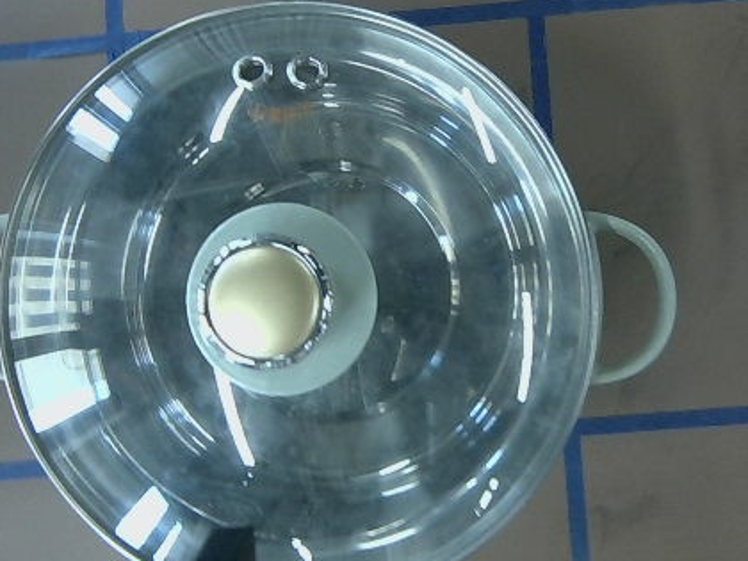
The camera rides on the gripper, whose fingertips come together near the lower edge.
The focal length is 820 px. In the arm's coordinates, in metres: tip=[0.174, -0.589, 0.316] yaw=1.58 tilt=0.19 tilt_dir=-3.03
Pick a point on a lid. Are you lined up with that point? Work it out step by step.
Lid: at (300, 287)
Going straight down, the gripper lands at: (478, 402)
Gap right in the picture ≈ -0.061 m
Gap up in the picture ≈ 0.052 m
Picture right, in the arm's axes = (cos(yaw), sin(yaw)) = (cos(1.58), sin(1.58)) = (-0.009, 1.000)
Picture up, in the arm's axes = (-sin(yaw), cos(yaw)) = (-1.000, -0.009)
Move = gap right × picture right + gap up × picture up = -0.061 × (-0.009, 1.000) + 0.052 × (-1.000, -0.009) = (-0.051, -0.061) m
Target = tip + move = (0.174, -0.589) + (-0.051, -0.061) = (0.123, -0.650) m
Distance to move = √((-0.051)² + (-0.061)²) = 0.080 m
Lined up (within 0.02 m)? 0.080 ≥ 0.02, so no
